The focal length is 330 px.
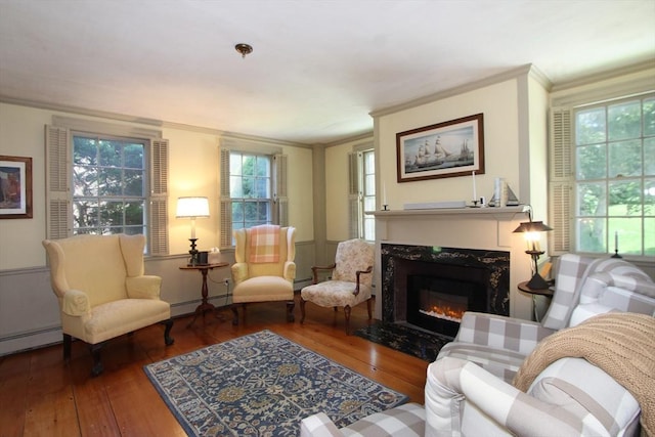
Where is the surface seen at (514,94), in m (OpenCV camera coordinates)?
(1.58, -1.05, 2.76)

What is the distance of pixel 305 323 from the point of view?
3.75 metres

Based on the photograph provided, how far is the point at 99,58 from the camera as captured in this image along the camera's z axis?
2398 mm

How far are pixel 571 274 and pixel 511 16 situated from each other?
157 cm

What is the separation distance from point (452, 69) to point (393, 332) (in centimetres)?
254

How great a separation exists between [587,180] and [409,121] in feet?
5.60

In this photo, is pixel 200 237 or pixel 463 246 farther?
pixel 200 237

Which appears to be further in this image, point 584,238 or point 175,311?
point 175,311

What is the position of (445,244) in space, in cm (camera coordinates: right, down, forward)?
(117, 25, 322)

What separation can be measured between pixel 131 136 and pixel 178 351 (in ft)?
8.20

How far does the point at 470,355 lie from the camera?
1.79m

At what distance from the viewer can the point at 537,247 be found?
2674mm

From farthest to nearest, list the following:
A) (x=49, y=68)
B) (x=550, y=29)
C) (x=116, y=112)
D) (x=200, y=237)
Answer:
1. (x=200, y=237)
2. (x=116, y=112)
3. (x=49, y=68)
4. (x=550, y=29)

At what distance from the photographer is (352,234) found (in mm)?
5004

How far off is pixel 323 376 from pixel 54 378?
2.14 meters

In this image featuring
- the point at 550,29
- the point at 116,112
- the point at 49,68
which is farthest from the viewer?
the point at 116,112

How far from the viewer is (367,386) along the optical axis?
2.35m

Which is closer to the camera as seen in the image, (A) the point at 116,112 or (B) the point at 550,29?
(B) the point at 550,29

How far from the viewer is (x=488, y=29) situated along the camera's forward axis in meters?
2.12

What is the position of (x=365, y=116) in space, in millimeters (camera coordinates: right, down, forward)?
(466, -1242, 3963)

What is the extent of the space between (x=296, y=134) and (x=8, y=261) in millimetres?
3482

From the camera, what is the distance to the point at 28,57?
93.5 inches

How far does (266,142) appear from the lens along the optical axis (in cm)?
495
